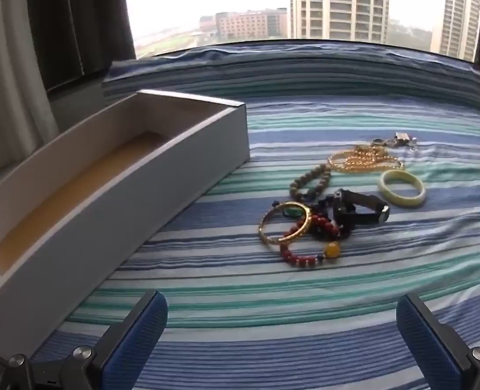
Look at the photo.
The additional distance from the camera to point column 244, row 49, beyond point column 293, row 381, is 49 cm.
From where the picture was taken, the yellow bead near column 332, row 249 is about 28 cm away.
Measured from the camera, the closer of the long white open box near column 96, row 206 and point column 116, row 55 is the long white open box near column 96, row 206.
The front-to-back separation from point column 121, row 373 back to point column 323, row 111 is 51 cm.
